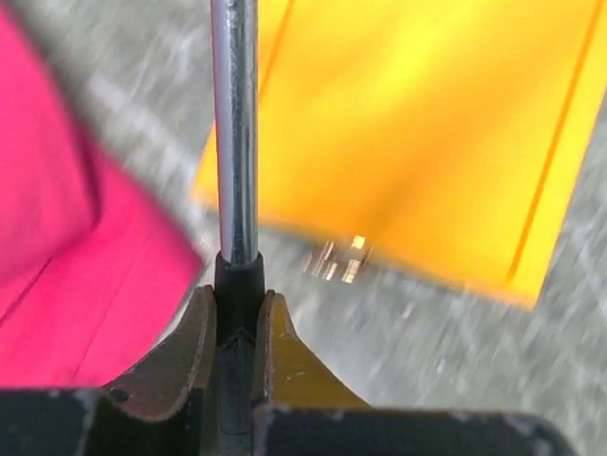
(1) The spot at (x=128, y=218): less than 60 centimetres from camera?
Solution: yes
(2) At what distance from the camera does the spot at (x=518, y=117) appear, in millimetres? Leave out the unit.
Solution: 241
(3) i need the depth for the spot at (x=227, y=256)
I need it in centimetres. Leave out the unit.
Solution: 12.5
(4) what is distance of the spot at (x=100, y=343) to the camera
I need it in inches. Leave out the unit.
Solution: 13.2
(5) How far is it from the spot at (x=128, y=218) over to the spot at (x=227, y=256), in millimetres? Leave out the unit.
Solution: 238
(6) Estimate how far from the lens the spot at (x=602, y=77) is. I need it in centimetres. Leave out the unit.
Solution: 24.3
